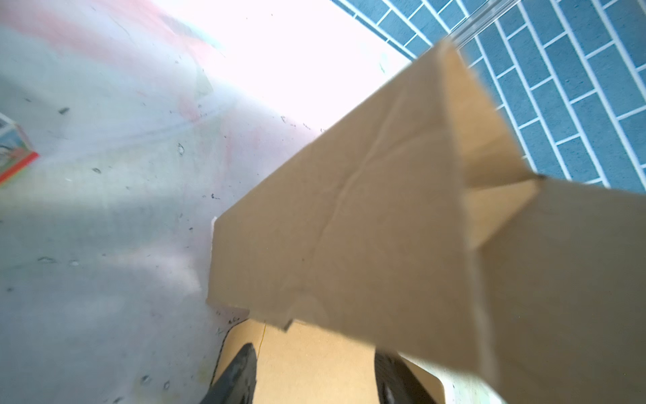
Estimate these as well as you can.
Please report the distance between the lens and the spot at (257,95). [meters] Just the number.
0.22
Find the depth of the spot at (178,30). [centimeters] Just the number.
19
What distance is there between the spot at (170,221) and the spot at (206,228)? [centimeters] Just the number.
2
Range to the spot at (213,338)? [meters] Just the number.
0.14
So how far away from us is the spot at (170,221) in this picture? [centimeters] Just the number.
14
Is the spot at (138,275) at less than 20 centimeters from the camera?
Yes
